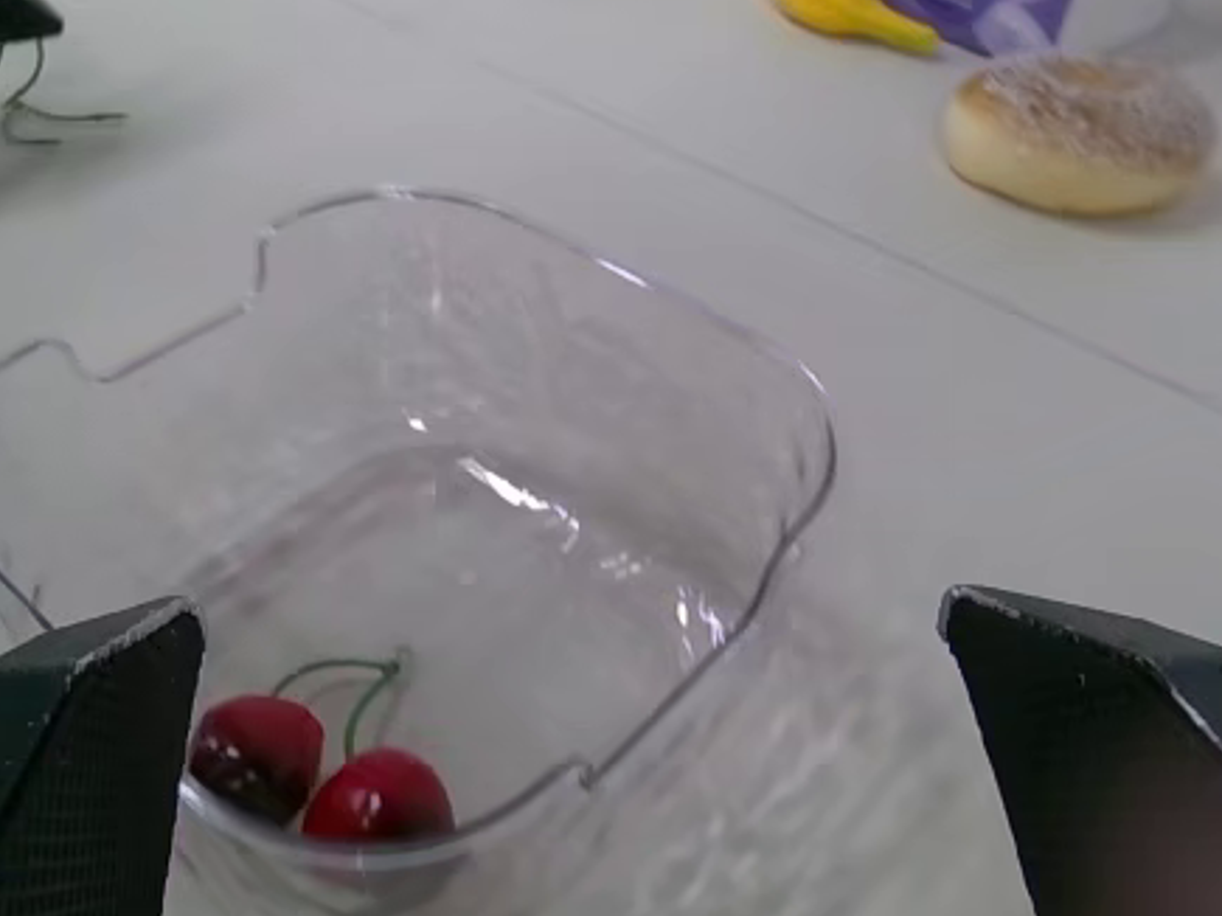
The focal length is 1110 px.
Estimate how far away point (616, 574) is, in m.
0.282
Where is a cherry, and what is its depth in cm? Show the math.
Location: (257, 748)
Opposite edges: (236, 804), (279, 697)
Apparent size = sqrt((279 - 236)^2 + (804 - 697)^2) = 115 px
Real size: about 2.3 cm
Depth = focal length * real size / apparent size = 1110 * 2.3 / 115 = 22.2 cm
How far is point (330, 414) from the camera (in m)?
0.324
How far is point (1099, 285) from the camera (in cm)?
36.9
